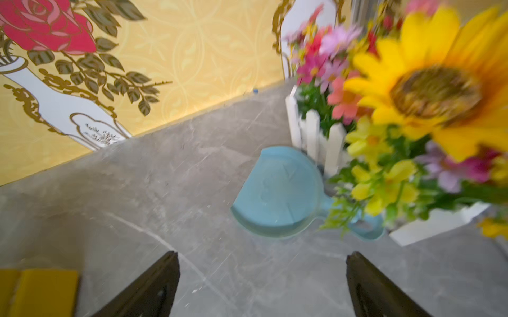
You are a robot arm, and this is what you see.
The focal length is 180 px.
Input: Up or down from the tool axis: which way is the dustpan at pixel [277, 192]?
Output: Down.
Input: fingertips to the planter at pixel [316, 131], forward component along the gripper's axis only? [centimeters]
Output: 16.4cm.
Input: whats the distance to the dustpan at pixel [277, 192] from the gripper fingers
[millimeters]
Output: 205mm.
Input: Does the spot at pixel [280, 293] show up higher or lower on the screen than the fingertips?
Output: Lower.
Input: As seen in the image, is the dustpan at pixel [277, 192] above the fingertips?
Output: Yes.
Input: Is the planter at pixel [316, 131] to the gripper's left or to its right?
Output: Right.
